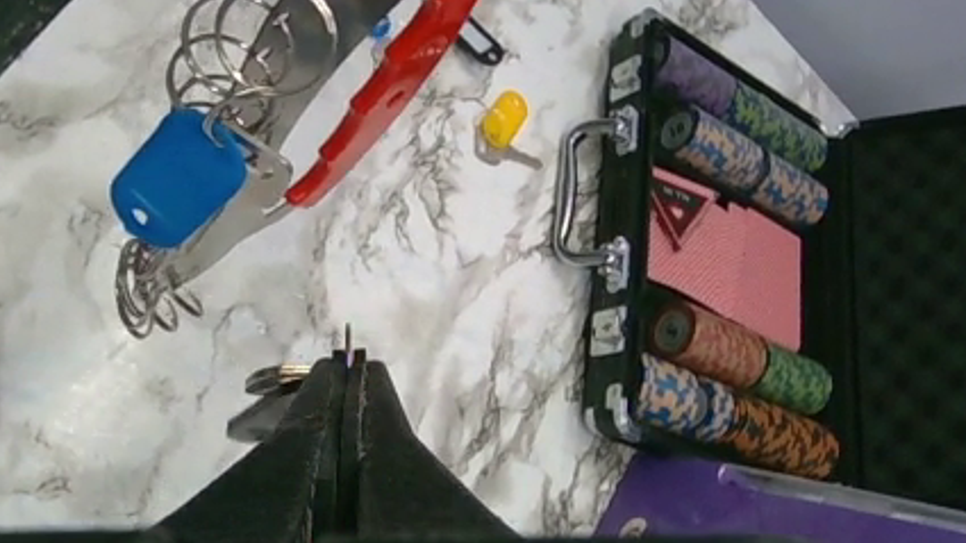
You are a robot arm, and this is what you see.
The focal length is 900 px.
The breadth of the blue-tagged key at x=182, y=176 is about 2 cm.
